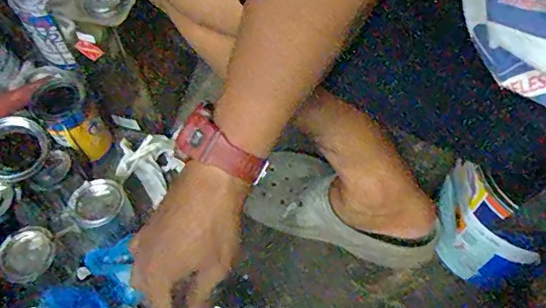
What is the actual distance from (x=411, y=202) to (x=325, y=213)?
0.374 ft

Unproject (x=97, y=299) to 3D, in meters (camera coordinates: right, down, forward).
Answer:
(-0.216, 0.178, 0.608)

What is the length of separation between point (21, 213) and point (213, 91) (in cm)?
33.8

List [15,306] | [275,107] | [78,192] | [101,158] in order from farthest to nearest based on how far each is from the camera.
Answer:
[101,158] → [78,192] → [15,306] → [275,107]

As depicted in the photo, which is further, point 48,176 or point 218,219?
point 48,176

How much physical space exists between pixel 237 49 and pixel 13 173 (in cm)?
44.6

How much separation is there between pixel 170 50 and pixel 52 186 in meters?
0.253

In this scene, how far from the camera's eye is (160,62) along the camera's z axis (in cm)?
72.9

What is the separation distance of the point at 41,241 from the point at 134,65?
270 mm

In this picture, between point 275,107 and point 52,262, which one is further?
point 52,262

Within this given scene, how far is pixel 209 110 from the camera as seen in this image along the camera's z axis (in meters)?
0.389

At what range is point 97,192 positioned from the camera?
66.9 cm

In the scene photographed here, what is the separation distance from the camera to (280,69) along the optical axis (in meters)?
0.367

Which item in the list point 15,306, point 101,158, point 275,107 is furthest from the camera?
point 101,158

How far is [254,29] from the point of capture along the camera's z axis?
0.364m

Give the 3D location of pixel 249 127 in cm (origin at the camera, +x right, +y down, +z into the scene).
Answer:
(-1.8, -2.0, 37.9)

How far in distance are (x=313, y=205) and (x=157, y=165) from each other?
24.6cm

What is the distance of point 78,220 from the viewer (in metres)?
0.659

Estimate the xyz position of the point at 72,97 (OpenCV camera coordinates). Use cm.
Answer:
(-27.5, -7.7, 67.8)

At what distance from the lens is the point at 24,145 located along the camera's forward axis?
0.680 metres

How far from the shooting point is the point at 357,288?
2.152ft

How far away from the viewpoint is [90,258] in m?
0.649

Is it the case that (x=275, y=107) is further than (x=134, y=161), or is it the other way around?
(x=134, y=161)
